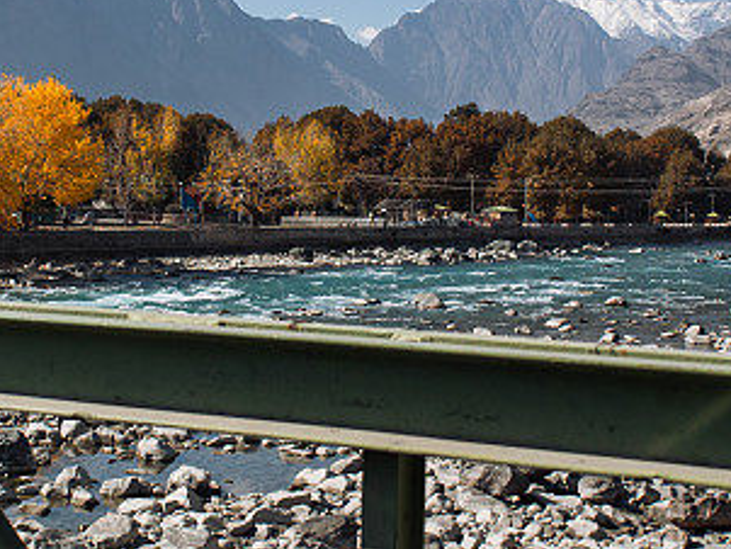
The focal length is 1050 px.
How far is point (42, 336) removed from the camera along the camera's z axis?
2.05 meters

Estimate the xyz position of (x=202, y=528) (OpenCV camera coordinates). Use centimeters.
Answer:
(-145, 224, 985)

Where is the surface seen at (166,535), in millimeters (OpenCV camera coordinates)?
(-1751, 2273, 9757)

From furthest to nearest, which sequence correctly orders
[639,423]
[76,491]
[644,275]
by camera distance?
[644,275], [76,491], [639,423]

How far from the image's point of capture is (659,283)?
4510 cm

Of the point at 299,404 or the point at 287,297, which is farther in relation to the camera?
the point at 287,297

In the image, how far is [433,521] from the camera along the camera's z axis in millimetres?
9881

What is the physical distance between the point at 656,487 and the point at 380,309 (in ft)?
76.3

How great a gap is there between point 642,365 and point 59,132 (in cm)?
5767

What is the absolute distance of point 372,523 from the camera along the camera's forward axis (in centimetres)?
178

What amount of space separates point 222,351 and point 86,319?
280 millimetres

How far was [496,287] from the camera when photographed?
42.1 m

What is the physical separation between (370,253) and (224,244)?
29.3 ft

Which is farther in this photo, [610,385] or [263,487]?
[263,487]

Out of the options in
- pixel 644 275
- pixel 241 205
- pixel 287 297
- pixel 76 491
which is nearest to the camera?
pixel 76 491

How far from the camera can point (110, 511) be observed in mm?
10964

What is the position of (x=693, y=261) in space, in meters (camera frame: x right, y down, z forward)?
(19.76, -0.89, 63.03)

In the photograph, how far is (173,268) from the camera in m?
52.0

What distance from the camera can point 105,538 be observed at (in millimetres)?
9787

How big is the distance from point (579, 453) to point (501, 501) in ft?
29.8

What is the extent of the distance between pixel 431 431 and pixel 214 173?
76745 mm

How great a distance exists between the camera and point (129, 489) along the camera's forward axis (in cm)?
1148
